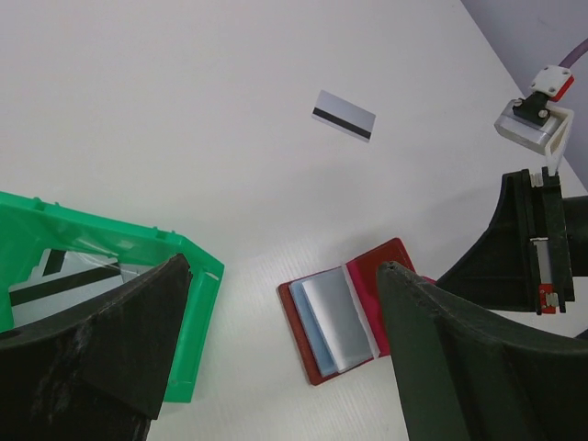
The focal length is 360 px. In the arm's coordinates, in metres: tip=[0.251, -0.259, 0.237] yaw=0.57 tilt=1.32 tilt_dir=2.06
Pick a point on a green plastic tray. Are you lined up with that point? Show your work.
Green plastic tray: at (35, 225)
Where the gripper would land if lowered straight down: (222, 337)
Offset right in the image ≈ -0.159 m
Offset up in the image ≈ 0.073 m
Image right, in the arm's axes = (cos(yaw), sin(yaw)) = (cos(0.57), sin(0.57)) = (0.842, 0.540)
Image up, in the arm's axes = (-sin(yaw), cos(yaw)) = (-0.540, 0.842)
Move = offset right × image right + offset up × image up = -0.159 × (0.842, 0.540) + 0.073 × (-0.540, 0.842) = (-0.173, -0.024) m
Target = tip + move = (0.251, -0.259) + (-0.173, -0.024) = (0.078, -0.283) m
Distance to move = √((-0.173)² + (-0.024)²) = 0.175 m
Lined up (within 0.02 m)? 0.175 ≥ 0.02, so no
